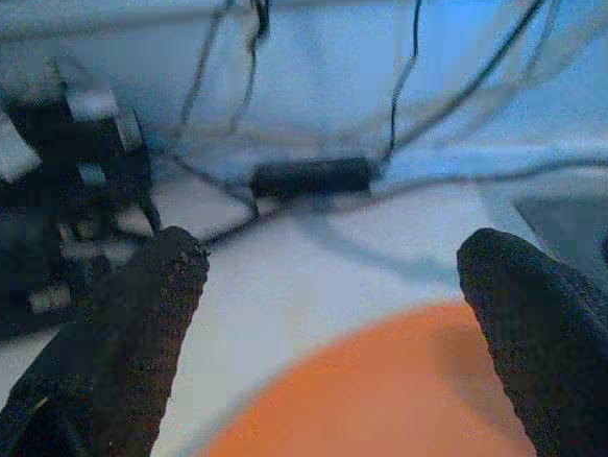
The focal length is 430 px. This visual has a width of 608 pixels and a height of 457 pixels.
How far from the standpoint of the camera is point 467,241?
100 mm

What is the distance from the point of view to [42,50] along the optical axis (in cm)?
51.8

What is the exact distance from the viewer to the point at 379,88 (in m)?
0.46

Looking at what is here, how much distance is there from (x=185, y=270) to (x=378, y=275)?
26.1cm

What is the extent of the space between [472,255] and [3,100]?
2.088 feet

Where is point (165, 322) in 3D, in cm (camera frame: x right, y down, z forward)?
(-2.6, 1.7, 7.8)

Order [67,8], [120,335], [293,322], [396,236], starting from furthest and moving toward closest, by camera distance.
[67,8]
[396,236]
[293,322]
[120,335]

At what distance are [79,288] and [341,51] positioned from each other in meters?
0.34

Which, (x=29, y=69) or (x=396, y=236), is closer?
(x=396, y=236)

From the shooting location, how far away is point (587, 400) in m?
0.06

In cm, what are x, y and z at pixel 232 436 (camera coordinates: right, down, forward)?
(-3.2, 9.3, 18.9)

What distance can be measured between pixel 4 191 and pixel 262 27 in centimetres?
31.7

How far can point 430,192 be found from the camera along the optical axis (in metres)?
0.46

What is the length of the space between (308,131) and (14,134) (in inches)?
12.09

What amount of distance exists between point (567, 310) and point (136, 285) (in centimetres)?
7.2

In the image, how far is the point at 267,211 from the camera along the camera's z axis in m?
0.45

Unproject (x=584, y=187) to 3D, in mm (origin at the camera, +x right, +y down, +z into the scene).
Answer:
(288, -42, 438)

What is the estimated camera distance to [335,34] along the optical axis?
0.44 meters

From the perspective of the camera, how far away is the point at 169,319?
0.08 m

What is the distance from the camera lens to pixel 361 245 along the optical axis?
0.38 m

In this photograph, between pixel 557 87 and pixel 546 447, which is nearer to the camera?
pixel 546 447

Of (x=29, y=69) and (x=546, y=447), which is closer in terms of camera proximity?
(x=546, y=447)

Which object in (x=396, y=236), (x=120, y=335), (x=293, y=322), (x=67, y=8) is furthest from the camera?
(x=67, y=8)
